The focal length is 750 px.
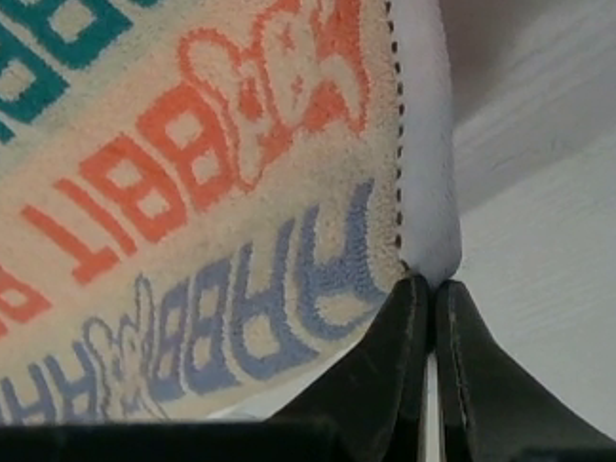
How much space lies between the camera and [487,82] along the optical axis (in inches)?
8.03

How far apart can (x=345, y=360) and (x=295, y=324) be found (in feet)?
0.457

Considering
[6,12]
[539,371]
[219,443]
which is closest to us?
[219,443]

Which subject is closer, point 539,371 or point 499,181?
point 499,181

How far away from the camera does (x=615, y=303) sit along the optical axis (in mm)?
244

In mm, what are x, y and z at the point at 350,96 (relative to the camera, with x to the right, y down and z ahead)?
(12, -37, 204)

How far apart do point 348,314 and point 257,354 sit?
4.6 centimetres

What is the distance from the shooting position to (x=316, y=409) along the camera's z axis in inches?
3.26

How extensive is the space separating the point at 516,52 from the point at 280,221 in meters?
0.088

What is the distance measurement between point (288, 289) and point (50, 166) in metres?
0.107

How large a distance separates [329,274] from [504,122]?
0.068 metres

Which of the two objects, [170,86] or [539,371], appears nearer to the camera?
[170,86]

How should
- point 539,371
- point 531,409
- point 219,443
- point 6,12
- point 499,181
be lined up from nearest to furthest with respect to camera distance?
point 219,443 → point 531,409 → point 499,181 → point 6,12 → point 539,371

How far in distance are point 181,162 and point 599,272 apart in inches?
5.63

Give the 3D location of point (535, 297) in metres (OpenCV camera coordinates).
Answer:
(0.080, 0.024, 0.256)

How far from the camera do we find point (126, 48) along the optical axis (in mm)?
240

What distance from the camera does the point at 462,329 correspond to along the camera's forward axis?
0.355ft

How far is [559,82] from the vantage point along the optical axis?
195mm

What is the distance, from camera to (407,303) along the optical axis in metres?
0.123

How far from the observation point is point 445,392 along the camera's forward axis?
8.6 cm

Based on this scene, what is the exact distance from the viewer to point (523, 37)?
0.190m

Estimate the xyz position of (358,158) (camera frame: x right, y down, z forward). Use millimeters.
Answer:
(14, -20, 207)
